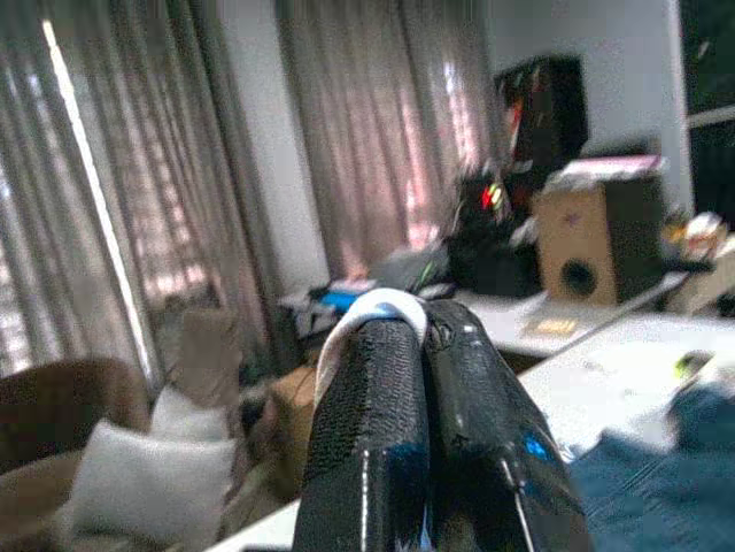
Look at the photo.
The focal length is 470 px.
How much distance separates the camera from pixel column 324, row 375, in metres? Depth: 0.08 metres.
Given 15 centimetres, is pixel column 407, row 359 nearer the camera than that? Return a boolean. True
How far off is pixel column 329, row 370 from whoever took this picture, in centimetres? Approximately 8 centimetres.
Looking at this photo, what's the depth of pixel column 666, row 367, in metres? Estimated at 0.85 metres.
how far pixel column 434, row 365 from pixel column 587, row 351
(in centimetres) ~102 centimetres
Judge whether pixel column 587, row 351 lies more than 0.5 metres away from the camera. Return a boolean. True
